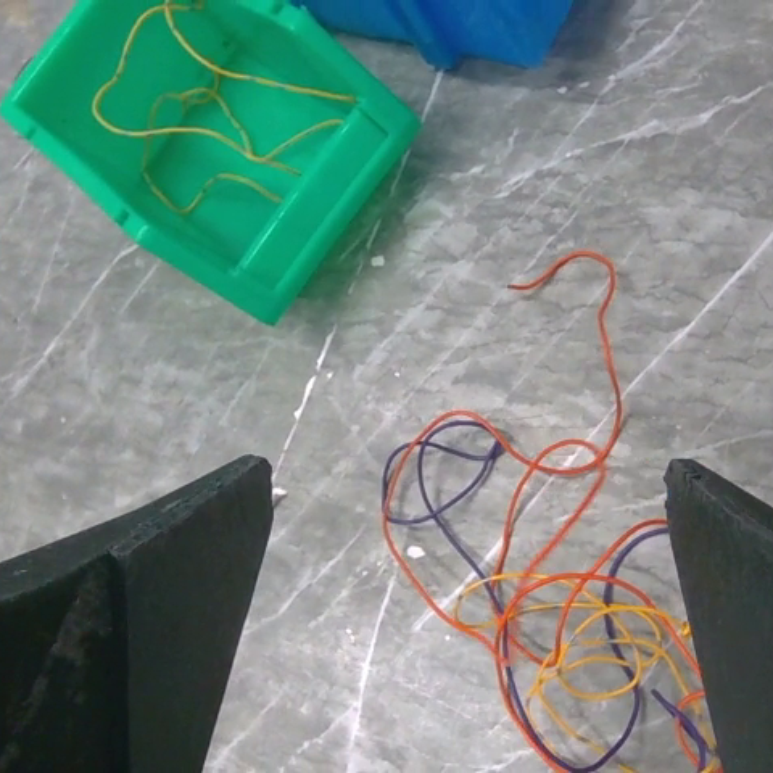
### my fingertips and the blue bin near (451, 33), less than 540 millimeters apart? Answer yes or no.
yes

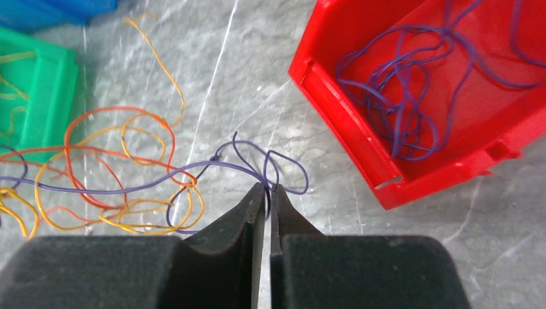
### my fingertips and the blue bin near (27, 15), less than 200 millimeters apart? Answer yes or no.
no

